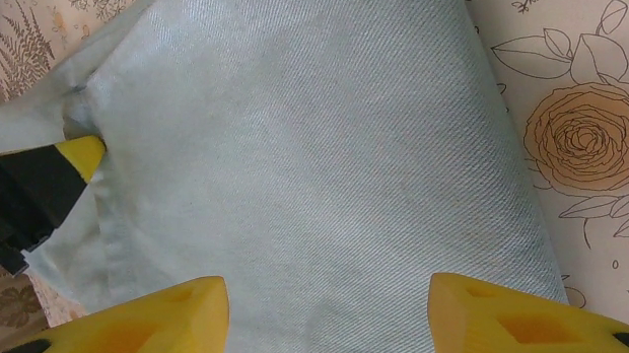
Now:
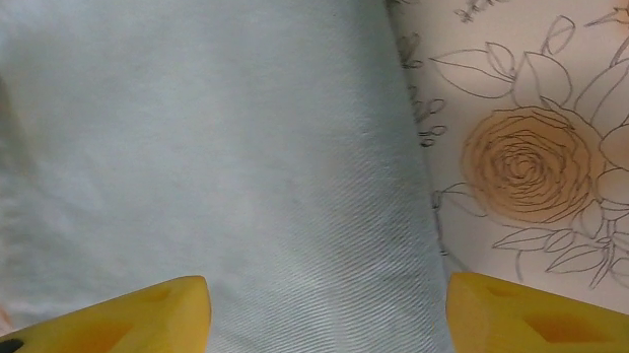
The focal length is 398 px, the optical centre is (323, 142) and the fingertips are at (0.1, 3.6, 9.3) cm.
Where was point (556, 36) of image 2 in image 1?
[610, 17]
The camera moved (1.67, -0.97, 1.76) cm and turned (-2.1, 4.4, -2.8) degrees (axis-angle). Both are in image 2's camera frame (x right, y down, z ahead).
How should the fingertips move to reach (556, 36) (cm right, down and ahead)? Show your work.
Match in image 1: (610, 17)
Lens distortion: small
Without the rotation = (610, 17) rotated by (2.1, -4.4, 2.8) degrees = (575, 21)
Parallax in x = 575 - 556 = 19 px
Pixels from centre = 575 - 323 = 252 px
Depth = (focal length * move right - pixels from centre * move ahead) / parallax = (398 * 1.67 - 252 * 1.76) / 19 = (664.66 - 443.52) / 19 = 221.14 / 19 = 11.6 cm
Right of the camera ≈ 6.9 cm
Down from the camera ≈ -3.2 cm
Offset = (right, down, depth) - fingertips = (6.9, -3.2, 11.6) - (0.1, 3.6, 9.3) = (6.8, -6.8, 2.3) cm
Between the fingers? no
